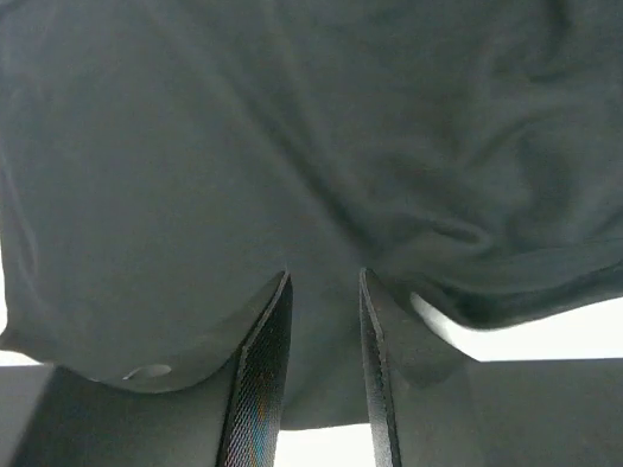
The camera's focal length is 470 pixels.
Query: For this image, determine the depth of the spot at pixel [532, 81]. No need to be exact. Answer in a sentence.
Result: The spot at pixel [532, 81] lies at roughly 0.17 m from the camera.
Query: What's the distance from my viewpoint to the spot at pixel [72, 157]? No need to be exact. Answer in a sentence.
Result: The distance from the camera to the spot at pixel [72, 157] is 0.36 m.
Query: Kindly provide the distance between the spot at pixel [508, 295] and the spot at pixel [115, 98]. No need to be exact. Answer in a sentence.
Result: The Euclidean distance from the spot at pixel [508, 295] to the spot at pixel [115, 98] measures 0.28 m.
Query: Does the camera see the spot at pixel [115, 98] at a greater distance than the spot at pixel [258, 173]? Write 1 for yes and 0 for no.
Result: 1
Query: Which is closest to the camera between the spot at pixel [546, 189] and the spot at pixel [122, 309]? Answer in a sentence.
Result: Between the spot at pixel [122, 309] and the spot at pixel [546, 189], the nearer to the camera turns out to be the spot at pixel [546, 189].
